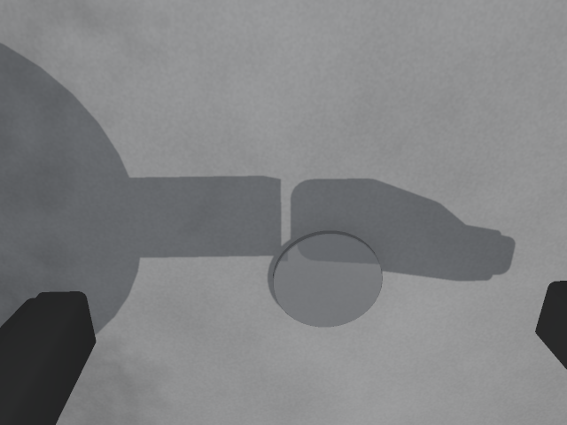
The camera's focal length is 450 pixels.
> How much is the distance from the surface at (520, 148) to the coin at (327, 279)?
4.8 centimeters
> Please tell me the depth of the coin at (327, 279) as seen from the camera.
10.1 centimeters
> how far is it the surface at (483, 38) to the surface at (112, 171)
7.6 centimeters
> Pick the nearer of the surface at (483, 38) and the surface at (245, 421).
The surface at (483, 38)
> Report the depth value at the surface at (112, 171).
9.1 centimeters
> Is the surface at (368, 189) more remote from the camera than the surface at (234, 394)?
No
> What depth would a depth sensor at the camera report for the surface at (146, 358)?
11.1 centimeters
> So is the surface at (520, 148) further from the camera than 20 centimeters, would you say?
No
